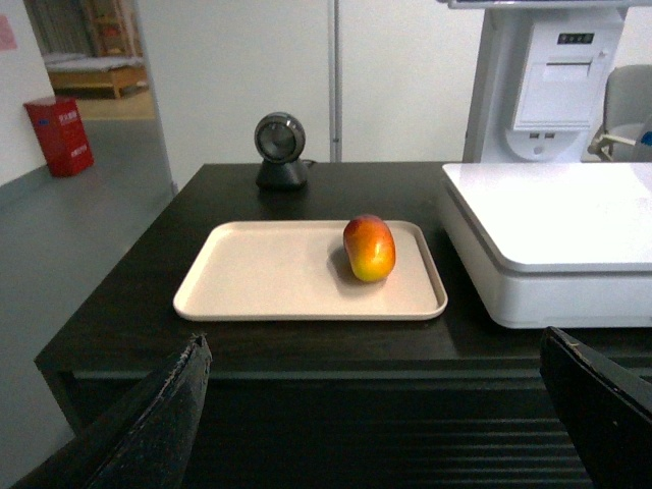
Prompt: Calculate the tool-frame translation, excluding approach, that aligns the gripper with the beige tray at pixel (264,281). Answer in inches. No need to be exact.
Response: left: 4 inches and down: 8 inches

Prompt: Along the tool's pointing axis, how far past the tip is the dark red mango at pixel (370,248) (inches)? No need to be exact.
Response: approx. 13 inches

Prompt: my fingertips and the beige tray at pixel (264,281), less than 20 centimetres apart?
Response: nope

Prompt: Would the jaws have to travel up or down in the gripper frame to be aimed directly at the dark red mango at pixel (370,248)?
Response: down

